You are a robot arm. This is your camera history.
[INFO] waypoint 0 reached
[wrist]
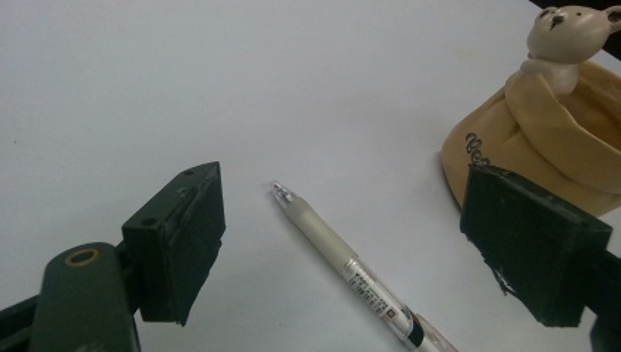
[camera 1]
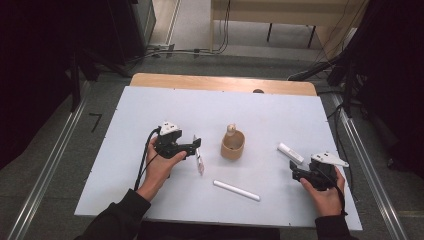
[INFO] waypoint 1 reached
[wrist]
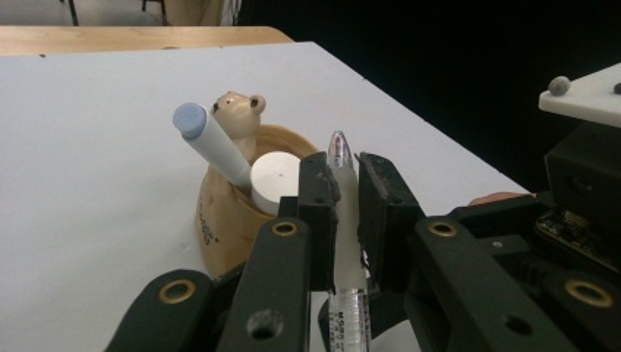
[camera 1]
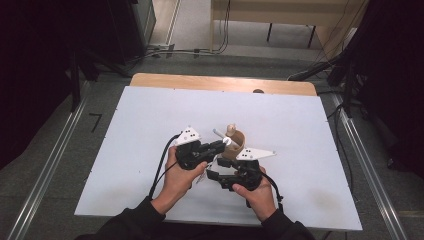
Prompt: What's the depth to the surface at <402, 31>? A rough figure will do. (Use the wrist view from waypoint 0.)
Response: 31 cm

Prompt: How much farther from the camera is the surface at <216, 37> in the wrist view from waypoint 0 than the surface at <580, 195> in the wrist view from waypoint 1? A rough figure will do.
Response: 12 cm

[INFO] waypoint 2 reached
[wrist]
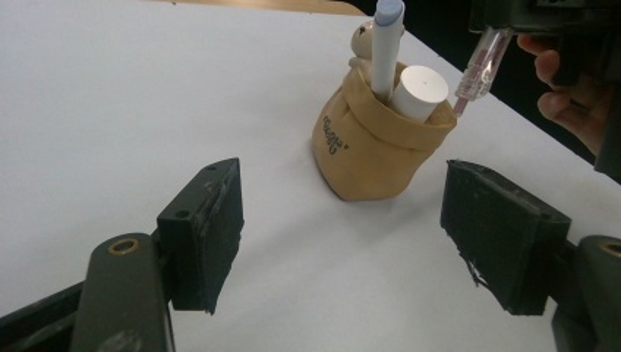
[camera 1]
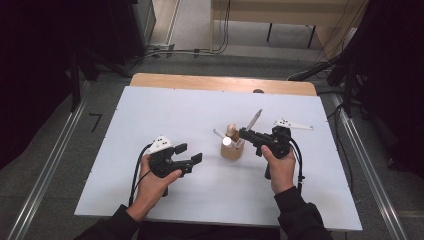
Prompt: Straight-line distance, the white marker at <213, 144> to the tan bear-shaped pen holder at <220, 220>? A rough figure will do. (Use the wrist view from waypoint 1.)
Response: 6 cm

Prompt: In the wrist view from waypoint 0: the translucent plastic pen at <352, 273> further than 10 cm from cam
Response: yes

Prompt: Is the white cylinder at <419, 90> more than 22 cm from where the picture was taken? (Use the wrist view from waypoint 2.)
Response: no

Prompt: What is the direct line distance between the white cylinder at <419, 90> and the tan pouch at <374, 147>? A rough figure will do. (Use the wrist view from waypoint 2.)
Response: 4 cm

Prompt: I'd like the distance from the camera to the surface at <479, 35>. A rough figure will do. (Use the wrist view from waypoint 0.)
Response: 35 cm

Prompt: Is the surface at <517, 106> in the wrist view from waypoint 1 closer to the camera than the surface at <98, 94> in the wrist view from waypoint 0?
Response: no

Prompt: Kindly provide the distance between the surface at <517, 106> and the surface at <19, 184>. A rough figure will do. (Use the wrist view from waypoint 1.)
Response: 103 cm

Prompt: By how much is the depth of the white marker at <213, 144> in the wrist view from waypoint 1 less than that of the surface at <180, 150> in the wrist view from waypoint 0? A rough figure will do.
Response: 6 cm

